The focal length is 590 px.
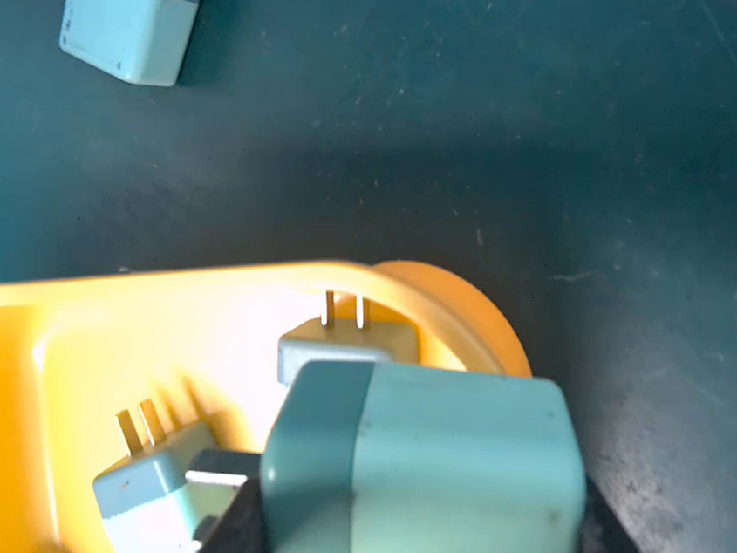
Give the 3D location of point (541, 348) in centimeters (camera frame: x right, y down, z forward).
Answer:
(5.5, 2.0, 18.8)

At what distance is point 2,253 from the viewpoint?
27.6 cm

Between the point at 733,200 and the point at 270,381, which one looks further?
the point at 270,381

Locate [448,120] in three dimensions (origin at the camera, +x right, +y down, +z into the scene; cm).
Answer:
(2.7, -4.8, 18.6)

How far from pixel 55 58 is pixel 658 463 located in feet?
0.883

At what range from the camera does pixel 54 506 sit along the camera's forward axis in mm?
281

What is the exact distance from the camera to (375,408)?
0.091 meters

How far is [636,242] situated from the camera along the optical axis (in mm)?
171

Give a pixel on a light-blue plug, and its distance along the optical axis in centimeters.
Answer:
(453,535), 8.4 centimeters

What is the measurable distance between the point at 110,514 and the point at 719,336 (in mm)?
212

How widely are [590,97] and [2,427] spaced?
0.266 metres

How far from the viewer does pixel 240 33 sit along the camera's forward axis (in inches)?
8.31

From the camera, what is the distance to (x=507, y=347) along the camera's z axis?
7.02 inches

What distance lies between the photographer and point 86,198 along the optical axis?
0.251m

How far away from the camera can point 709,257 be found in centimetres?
16.5

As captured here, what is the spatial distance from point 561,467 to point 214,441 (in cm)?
17.7

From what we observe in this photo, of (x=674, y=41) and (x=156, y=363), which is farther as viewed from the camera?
(x=156, y=363)

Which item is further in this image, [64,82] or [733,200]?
[64,82]
